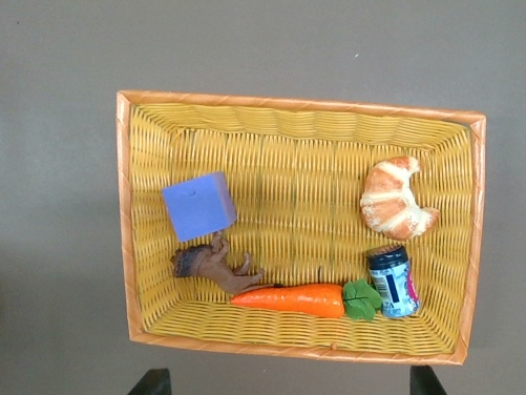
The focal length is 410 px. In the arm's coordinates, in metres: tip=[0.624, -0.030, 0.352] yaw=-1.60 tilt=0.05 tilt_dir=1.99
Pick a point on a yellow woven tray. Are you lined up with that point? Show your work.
Yellow woven tray: at (296, 102)
Where the gripper would land: (321, 234)
Gap right in the picture ~ -0.021 m
Gap up in the picture ~ 0.148 m
Picture right, in the arm's axes = (cos(yaw), sin(yaw)) = (cos(-1.60), sin(-1.60)) = (-0.029, -1.000)
Picture up, in the arm's axes = (-sin(yaw), cos(yaw)) = (1.000, -0.029)
Move = gap right * picture right + gap up * picture up = -0.021 * (-0.029, -1.000) + 0.148 * (1.000, -0.029) = (0.149, 0.017) m
New position = tip + move = (0.624, -0.030) + (0.149, 0.017) = (0.773, -0.013) m
Length of the move = sqrt(0.149**2 + 0.017**2) = 0.150 m
Lined up (within 0.02 m)? 0.150 >= 0.02, so no
